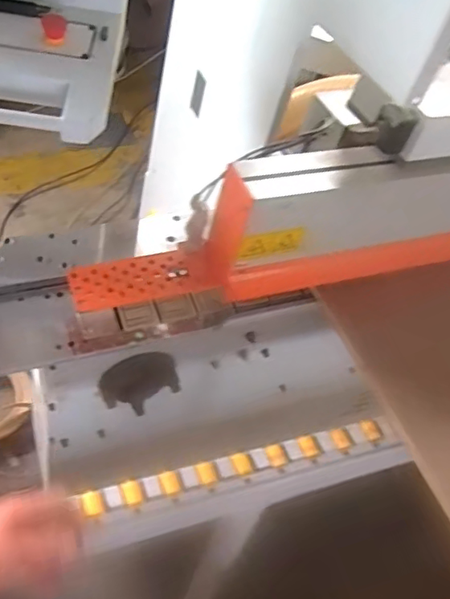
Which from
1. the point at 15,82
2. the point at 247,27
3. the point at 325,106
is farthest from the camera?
the point at 247,27

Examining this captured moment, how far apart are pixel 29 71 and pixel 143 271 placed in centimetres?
34.5

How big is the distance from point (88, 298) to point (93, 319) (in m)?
0.07

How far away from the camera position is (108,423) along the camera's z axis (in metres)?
1.07

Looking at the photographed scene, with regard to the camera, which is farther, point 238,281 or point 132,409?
point 132,409

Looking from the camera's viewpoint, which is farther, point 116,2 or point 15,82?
point 116,2

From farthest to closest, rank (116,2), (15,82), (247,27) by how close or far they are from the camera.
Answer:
(247,27) → (116,2) → (15,82)

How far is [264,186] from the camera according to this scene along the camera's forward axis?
77.4cm

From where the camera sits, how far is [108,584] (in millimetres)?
1472

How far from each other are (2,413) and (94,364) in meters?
0.88

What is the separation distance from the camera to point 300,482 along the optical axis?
87.9 centimetres

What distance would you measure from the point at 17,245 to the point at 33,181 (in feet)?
5.02

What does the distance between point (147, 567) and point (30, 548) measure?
37.70 inches

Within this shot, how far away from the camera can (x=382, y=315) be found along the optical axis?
3.434ft

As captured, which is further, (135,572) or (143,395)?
(135,572)

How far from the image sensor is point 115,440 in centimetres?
113.6

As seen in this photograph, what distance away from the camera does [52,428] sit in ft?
3.39

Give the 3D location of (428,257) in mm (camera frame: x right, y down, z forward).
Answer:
(347, -81, 1047)

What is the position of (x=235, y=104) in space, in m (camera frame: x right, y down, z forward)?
(0.029, -0.552, 1.568)

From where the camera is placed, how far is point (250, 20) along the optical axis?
1.36 metres

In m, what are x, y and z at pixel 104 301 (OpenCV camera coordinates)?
(-0.177, 0.001, 0.833)

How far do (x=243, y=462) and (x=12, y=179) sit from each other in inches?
73.15

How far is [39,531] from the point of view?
60.5cm
